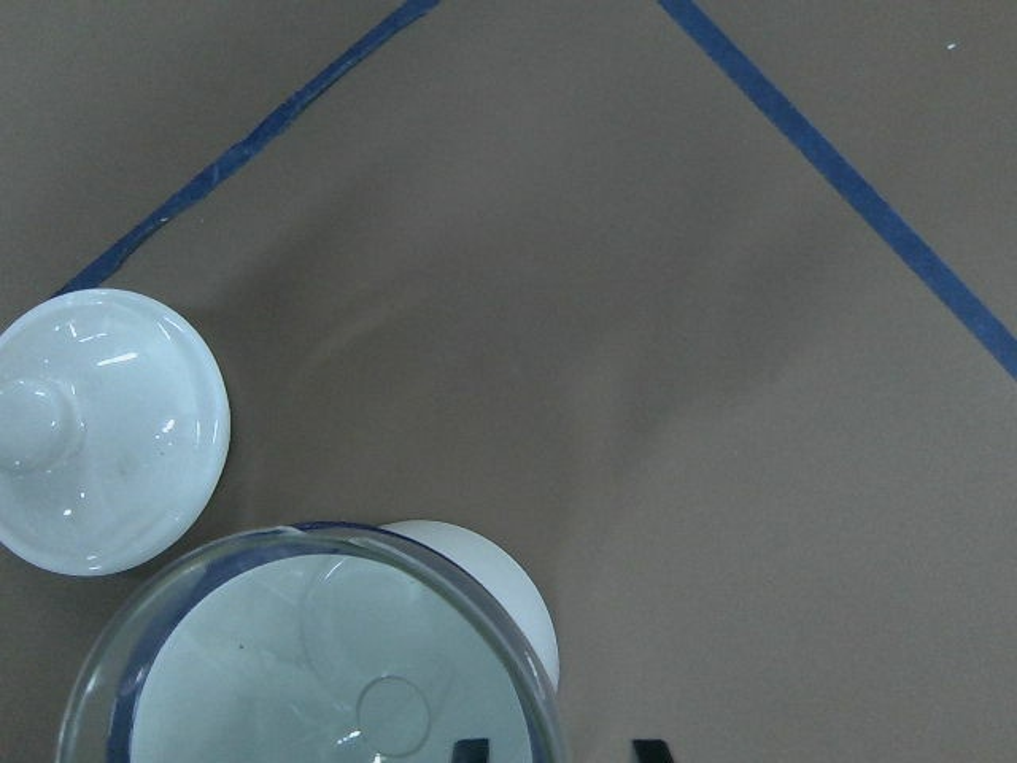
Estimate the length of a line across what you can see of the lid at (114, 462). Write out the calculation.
True span ≈ 10.5 cm
Endpoints: (114, 290), (114, 571)
Span in the image = 571 - 290 = 281 px
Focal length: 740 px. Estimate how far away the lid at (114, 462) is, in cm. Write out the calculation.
Depth = focal length * true span / span in the image = 740 * 10.5 / 281 = 27.7 cm
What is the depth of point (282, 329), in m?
0.290
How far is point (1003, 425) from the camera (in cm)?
25.2
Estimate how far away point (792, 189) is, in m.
0.269
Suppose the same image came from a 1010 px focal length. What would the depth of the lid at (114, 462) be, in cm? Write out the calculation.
Depth = focal length * true span / span in the image = 1010 * 10.5 / 281 = 37.7 cm
